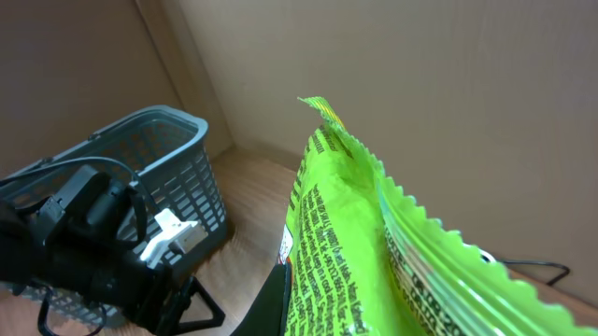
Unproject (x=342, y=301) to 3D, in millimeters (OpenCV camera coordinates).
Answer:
(10, 29, 65)

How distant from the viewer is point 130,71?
781 millimetres

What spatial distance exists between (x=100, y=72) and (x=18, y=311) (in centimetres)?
58.3

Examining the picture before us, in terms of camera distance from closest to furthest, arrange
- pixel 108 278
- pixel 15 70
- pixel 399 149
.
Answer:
pixel 108 278, pixel 399 149, pixel 15 70

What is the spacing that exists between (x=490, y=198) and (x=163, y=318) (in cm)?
48.8

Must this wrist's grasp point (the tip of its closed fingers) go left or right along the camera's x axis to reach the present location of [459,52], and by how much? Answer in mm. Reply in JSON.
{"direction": "right", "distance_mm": 210}

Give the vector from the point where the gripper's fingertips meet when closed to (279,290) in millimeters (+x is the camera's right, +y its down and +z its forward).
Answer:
(-4, -5, -22)

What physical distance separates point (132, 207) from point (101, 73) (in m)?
0.56

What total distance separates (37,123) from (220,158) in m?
0.48

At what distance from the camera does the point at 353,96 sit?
555 millimetres

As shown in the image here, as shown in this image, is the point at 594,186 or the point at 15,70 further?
the point at 15,70

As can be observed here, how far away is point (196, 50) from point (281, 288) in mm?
909

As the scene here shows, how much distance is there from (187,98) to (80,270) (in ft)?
2.29

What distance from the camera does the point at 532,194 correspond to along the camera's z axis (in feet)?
1.40

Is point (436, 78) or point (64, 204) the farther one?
point (436, 78)

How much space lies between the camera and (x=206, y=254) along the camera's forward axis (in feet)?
2.29

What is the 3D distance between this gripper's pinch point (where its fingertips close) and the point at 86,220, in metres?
0.30

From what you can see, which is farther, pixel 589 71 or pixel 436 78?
pixel 436 78

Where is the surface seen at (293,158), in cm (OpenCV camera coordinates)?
(-0.6, -2.5, 83.9)

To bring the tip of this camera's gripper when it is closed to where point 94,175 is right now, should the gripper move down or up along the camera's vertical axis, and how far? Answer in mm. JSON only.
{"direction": "up", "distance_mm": 27}

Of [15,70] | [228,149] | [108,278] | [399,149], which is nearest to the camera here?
[108,278]

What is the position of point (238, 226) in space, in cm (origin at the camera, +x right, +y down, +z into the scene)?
(-14.1, 14.6, 74.8)

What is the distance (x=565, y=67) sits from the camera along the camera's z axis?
320 millimetres

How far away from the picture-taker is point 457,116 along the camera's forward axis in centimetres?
43.7

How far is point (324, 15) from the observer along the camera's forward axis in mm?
499

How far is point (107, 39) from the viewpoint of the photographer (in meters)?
0.73

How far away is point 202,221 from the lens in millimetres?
656
